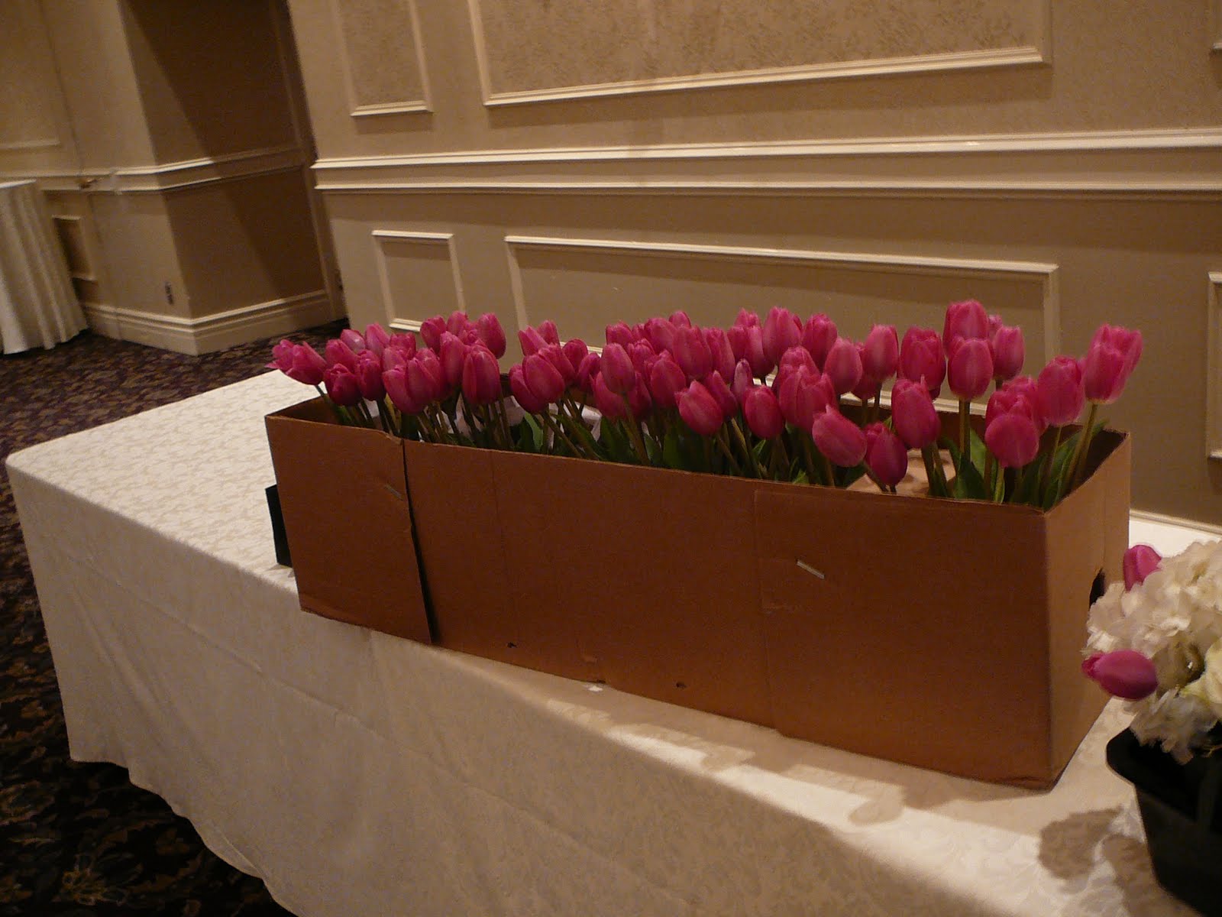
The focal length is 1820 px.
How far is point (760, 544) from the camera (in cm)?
153.7
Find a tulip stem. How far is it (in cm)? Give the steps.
Location: (1083, 448)
Opposite edges: (1067, 492), (1095, 401)
Span in the image = √((1095 − 1067)² + (492 − 401)²) = 95 px
Physical span ≈ 7.8 cm
Depth = focal length × physical span / span in the image = 1820 × 7.8 / 95 = 149.4 cm
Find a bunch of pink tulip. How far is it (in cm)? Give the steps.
Location: (742, 397)
Opposite edges: (278, 361), (1115, 397)
Span in the image = √((1115 − 278)² + (397 − 361)²) = 838 px
Physical span ≈ 76.2 cm
Depth = focal length × physical span / span in the image = 1820 × 76.2 / 838 = 165.5 cm
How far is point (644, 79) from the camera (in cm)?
466.3
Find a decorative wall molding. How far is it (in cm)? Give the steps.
Location: (813, 260)
Opposite edges: (505, 241), (1057, 290)
Span in the image = √((1057 − 505)² + (290 − 241)²) = 554 px
Physical span ≈ 124.4 cm
Depth = focal length × physical span / span in the image = 1820 × 124.4 / 554 = 408.7 cm
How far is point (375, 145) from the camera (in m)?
5.953
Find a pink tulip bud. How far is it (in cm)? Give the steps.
Location: (1110, 364)
Opposite edges: (1094, 401), (1124, 328)
Span in the image = √((1124 − 1094)² + (401 − 328)²) = 79 px
Physical span ≈ 6.4 cm
Depth = focal length × physical span / span in the image = 1820 × 6.4 / 79 = 147.4 cm
